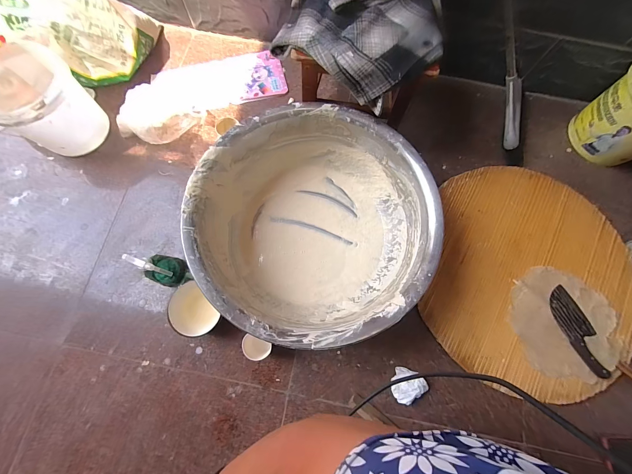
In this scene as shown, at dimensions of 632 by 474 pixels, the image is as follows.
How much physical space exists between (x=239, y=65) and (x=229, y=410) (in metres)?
1.133

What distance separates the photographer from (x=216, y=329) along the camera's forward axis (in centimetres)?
75.9

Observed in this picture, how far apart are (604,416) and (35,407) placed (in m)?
1.494

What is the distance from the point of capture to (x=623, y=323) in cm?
79.2

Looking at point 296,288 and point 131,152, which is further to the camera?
point 131,152

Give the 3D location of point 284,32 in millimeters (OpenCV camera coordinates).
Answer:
(-81, -521, 697)

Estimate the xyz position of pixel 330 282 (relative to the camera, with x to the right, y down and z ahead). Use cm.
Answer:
(4.3, 13.6, 80.9)

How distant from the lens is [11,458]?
66.1cm

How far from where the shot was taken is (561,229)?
852mm

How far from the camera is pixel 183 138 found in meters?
0.914

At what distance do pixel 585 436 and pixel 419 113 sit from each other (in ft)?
3.361

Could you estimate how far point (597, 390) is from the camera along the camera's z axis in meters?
0.737

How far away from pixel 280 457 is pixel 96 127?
105.1cm

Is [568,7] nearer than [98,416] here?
No

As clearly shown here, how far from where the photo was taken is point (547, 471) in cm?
17.8

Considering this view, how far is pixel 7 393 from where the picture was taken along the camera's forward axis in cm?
69.7

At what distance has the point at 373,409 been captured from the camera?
2.291ft

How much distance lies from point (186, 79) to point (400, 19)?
722 mm

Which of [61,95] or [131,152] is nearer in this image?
[61,95]

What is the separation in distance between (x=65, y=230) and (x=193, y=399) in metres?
0.632

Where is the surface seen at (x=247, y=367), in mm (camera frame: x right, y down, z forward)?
(-186, 355, 743)
